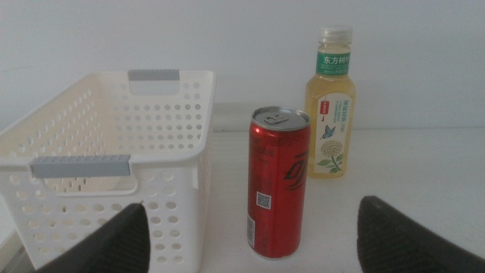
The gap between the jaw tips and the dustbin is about 0.427 meters.
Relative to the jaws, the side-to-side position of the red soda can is 0.026 meters right.
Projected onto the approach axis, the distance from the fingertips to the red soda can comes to 0.169 meters.
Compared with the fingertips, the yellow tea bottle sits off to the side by 0.109 meters right.
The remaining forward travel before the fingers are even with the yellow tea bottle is 0.314 meters.
